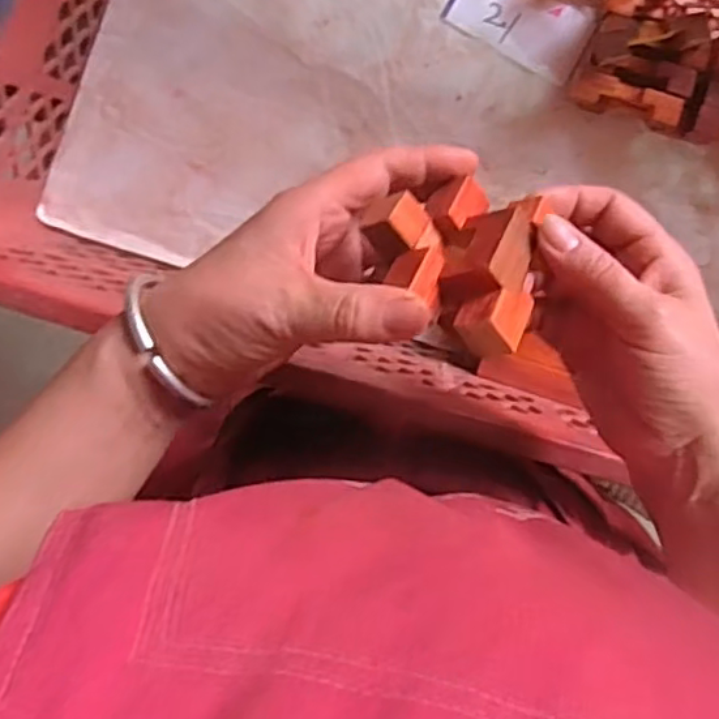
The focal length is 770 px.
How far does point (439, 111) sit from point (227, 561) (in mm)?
396

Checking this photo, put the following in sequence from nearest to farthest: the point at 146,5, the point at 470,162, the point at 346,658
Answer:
the point at 346,658, the point at 470,162, the point at 146,5

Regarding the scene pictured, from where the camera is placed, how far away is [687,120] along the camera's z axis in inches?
19.94

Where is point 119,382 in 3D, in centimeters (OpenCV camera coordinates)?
(-9.8, 0.6, 35.3)

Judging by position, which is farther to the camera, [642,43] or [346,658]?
[642,43]

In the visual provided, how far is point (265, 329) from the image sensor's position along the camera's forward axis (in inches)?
13.05

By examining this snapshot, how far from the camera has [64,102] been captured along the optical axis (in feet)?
1.84

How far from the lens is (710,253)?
1.850 ft

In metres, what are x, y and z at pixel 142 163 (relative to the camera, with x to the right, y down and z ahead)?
(-0.154, -0.146, 0.578)

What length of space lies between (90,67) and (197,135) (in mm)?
89

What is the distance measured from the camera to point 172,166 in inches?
22.74

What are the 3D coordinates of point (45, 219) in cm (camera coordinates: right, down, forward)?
(-22.0, -10.5, 58.7)

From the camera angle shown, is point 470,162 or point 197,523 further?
point 470,162

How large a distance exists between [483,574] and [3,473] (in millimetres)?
204

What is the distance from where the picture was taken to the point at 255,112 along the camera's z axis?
568 millimetres

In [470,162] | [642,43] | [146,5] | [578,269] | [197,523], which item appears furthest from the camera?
[146,5]

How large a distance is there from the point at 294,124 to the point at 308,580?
1.312ft

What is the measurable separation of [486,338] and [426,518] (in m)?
0.08

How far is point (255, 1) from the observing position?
550 millimetres

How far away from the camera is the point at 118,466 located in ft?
1.20

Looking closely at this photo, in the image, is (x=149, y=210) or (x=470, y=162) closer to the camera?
(x=470, y=162)

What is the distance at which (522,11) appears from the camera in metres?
0.54

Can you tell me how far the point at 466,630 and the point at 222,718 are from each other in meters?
0.07
